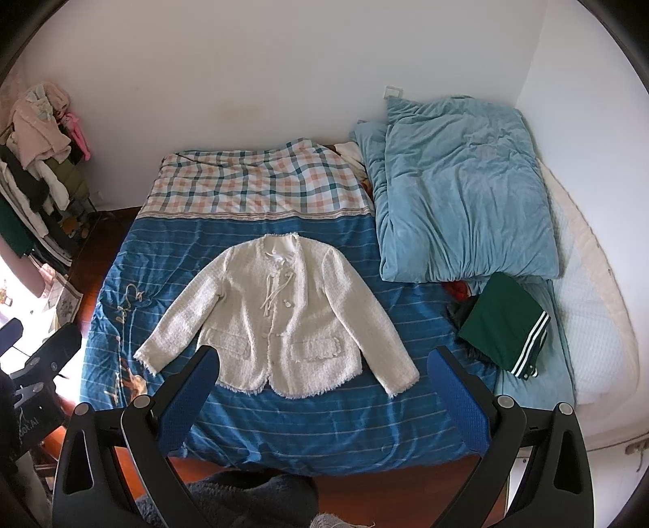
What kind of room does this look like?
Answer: It looks like a bedroom, with a bed pushed up near plain white walls.
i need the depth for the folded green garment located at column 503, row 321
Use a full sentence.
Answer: The photo places the folded green garment located at column 503, row 321 at a depth of 69.8 centimetres.
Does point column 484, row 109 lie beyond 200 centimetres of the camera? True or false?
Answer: False
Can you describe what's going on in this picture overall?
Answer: A robot's two black grippers with blue pads reach over a bed where a cream jacket is spread out flat. Light blue bedding and a folded green item with white stripes sit on the right, while a heap of clothes hangs on the left. Part of a person's dark grey clothing shows at the bottom.
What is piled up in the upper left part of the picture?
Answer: It's a heap of clothes in pink, white, black and green.
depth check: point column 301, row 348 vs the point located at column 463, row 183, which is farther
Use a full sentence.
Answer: Looking at point column 301, row 348 and the point located at column 463, row 183, the one further back is the point located at column 463, row 183.
